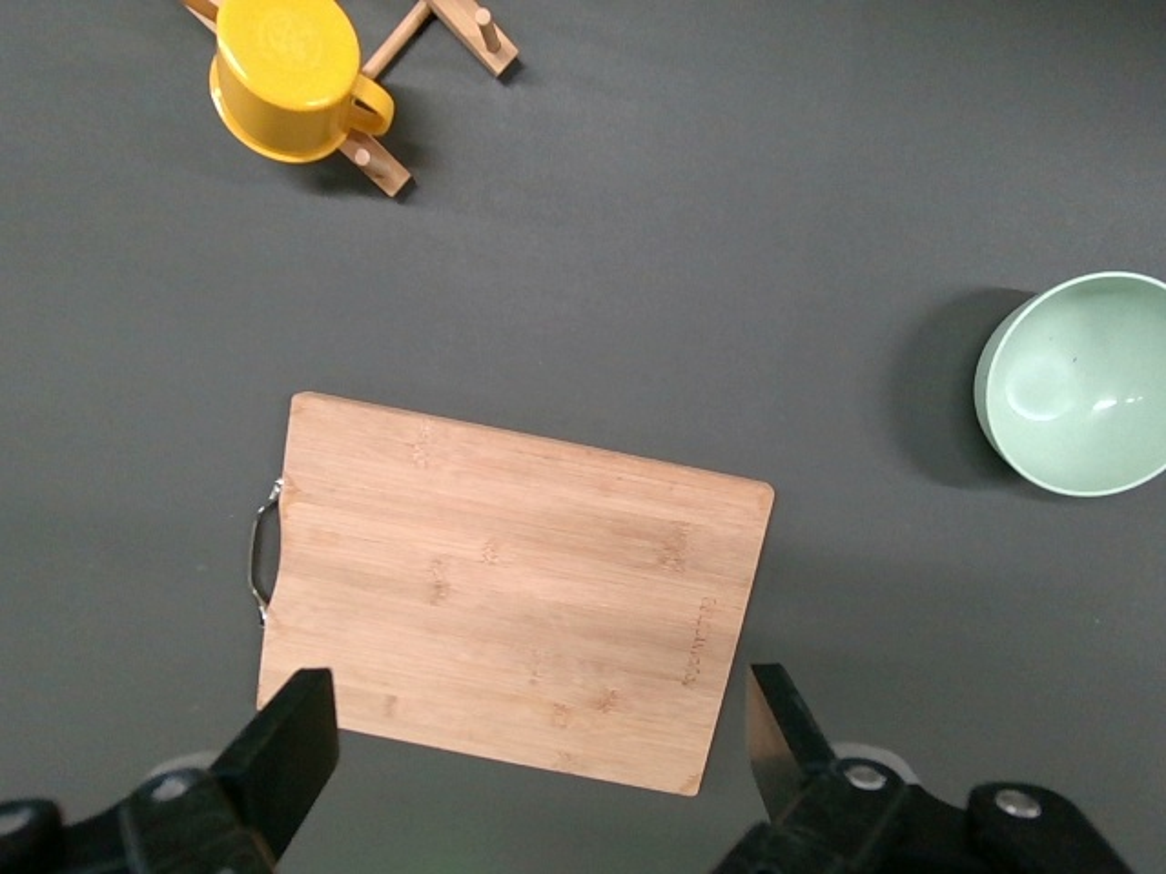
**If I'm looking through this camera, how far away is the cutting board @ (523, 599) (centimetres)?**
50.0

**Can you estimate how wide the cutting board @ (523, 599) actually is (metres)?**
0.329

